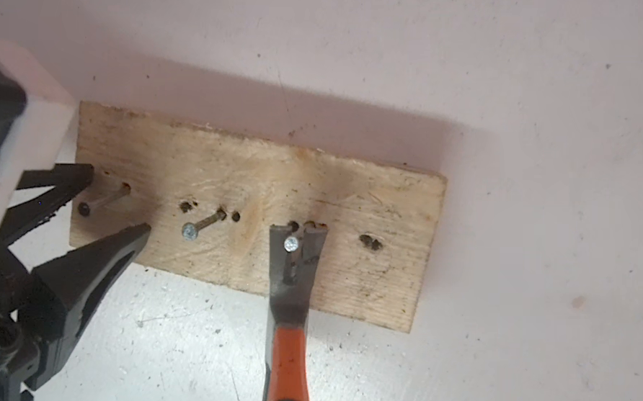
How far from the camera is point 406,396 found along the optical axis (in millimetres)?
301

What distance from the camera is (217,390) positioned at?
31.6 centimetres

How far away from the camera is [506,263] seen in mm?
285

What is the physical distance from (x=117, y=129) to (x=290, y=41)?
4.24 inches

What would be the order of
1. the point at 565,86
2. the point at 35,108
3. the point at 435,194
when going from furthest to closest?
the point at 565,86 > the point at 435,194 > the point at 35,108

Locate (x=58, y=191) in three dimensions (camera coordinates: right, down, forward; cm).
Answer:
(-14.2, -0.4, 25.3)

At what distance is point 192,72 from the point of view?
29.4 cm

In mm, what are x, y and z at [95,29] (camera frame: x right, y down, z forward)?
(-140, -97, 299)

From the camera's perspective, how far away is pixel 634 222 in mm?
275

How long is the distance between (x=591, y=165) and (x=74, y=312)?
271 mm

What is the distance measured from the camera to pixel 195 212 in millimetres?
263

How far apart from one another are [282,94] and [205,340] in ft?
0.51

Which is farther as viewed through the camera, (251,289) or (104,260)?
(251,289)

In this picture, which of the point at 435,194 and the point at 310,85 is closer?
the point at 435,194

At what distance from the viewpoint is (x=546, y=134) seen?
0.28m

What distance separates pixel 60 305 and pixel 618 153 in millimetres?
286

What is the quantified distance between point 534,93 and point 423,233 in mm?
96

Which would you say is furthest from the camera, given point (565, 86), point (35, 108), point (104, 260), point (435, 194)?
point (565, 86)

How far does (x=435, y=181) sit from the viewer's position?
24.7cm

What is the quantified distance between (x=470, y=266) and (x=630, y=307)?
89 mm

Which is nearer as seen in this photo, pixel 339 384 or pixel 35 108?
pixel 35 108

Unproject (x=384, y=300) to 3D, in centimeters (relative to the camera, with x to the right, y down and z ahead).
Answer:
(3.2, 5.0, 25.6)

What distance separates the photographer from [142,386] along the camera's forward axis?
1.059ft
